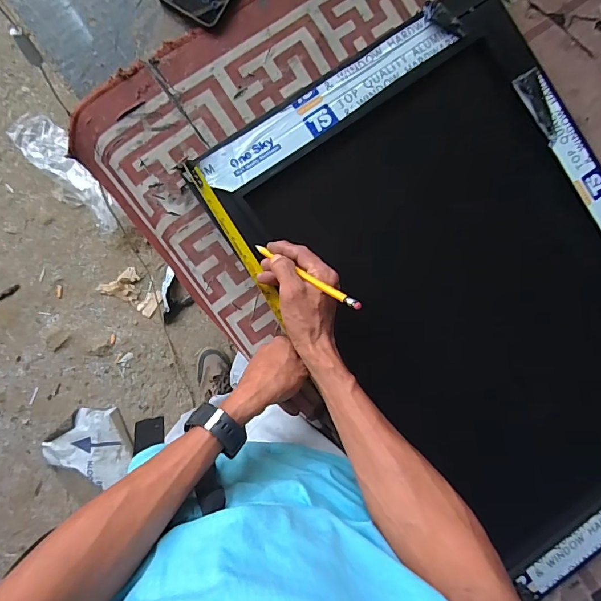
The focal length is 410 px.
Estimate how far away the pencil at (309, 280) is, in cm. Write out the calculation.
Edge pixels: (255, 247), (360, 308)
Real size parallel to the image plane ≈ 12.7 cm
Size in the image = sqrt((360 - 255)^2 + (308 - 247)^2) = 121 px
Distance from the camera = focal length * real size / size in the image = 410 * 12.7 / 121 = 43.0 cm
